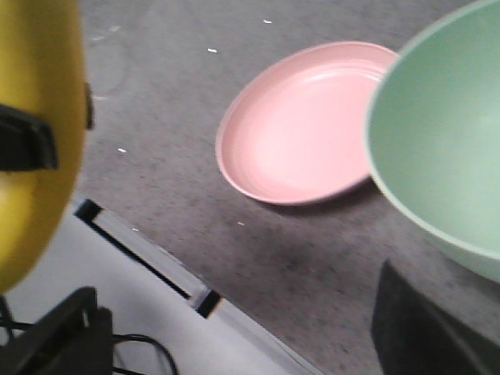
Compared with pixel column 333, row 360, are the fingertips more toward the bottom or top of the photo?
The fingertips are closer to the top edge than pixel column 333, row 360.
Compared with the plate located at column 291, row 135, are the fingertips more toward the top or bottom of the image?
The fingertips are closer to the bottom edge than the plate located at column 291, row 135.
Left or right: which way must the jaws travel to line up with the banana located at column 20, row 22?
Left!
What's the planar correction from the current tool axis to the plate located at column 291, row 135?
It's 5.7 centimeters right and 3.7 centimeters down.
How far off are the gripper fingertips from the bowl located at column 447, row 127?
That's about 27.6 centimeters.
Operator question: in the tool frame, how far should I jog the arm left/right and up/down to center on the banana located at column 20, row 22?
It's 7.7 centimeters left and 7.0 centimeters up.
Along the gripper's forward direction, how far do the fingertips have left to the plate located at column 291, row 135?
That'd be 35.5 centimeters.
